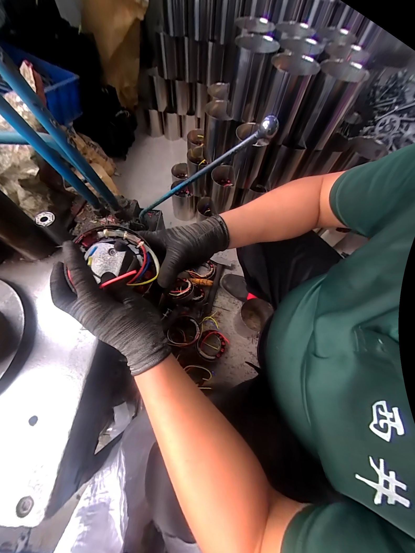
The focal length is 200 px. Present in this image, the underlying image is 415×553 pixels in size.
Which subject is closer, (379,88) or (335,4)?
(335,4)

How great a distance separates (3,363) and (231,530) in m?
0.410

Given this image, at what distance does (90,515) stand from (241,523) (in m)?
0.291

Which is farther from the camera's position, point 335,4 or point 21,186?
point 335,4

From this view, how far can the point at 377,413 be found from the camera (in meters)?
0.190

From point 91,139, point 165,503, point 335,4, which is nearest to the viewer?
point 165,503

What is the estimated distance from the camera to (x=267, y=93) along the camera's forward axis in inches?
23.14

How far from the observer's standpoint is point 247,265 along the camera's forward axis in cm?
53.1

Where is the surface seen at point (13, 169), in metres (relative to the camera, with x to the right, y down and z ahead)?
(-0.503, -0.278, 0.518)

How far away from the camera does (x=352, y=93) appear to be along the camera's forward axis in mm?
500

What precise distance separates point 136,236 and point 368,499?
35.6 cm

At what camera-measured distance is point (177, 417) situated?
239 mm

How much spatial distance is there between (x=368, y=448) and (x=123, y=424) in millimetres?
619

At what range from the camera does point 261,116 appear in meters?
0.679

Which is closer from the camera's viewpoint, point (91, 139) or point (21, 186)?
point (21, 186)

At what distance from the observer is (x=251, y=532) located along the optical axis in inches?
7.83

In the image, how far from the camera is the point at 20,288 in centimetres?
41.1

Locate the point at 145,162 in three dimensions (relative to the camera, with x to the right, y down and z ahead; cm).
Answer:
(-40.1, -73.6, 129.1)

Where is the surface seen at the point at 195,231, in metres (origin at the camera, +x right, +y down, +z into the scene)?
(-0.019, -0.071, 0.313)

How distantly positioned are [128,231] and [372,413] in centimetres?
35.4

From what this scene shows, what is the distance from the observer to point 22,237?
0.389 m

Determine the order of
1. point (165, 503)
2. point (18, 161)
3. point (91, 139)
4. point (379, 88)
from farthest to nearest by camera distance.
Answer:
point (379, 88) → point (91, 139) → point (18, 161) → point (165, 503)

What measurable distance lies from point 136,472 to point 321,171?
1.010 metres
